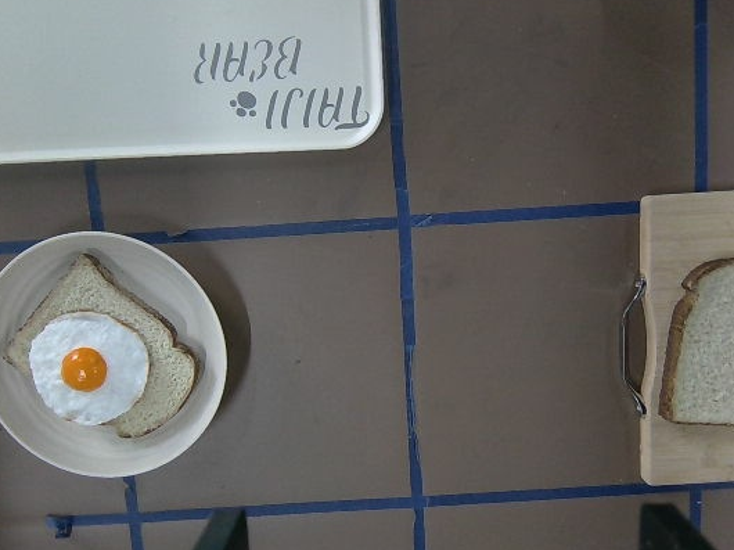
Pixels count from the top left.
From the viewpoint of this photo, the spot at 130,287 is 521 mm away.
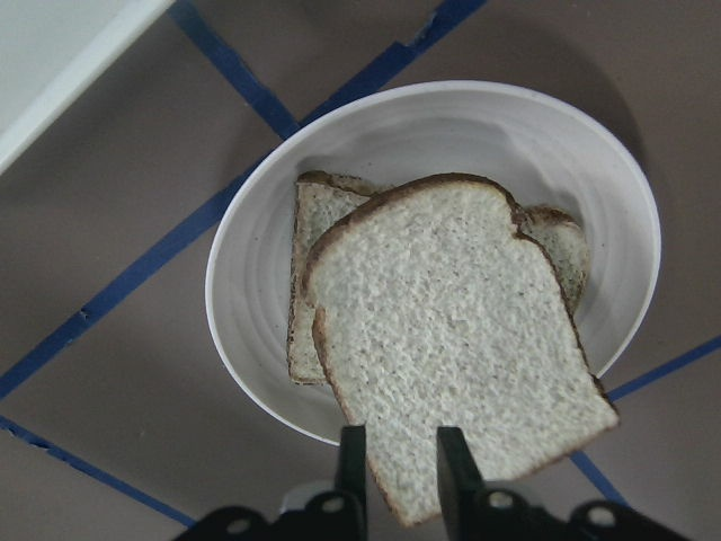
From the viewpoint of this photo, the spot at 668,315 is 278 mm away.
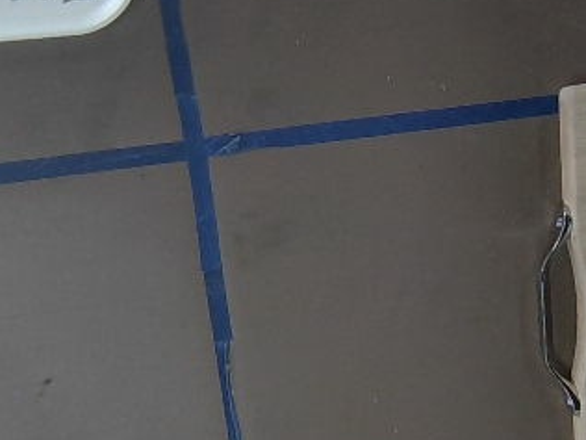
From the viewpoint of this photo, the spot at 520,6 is 431 mm away.
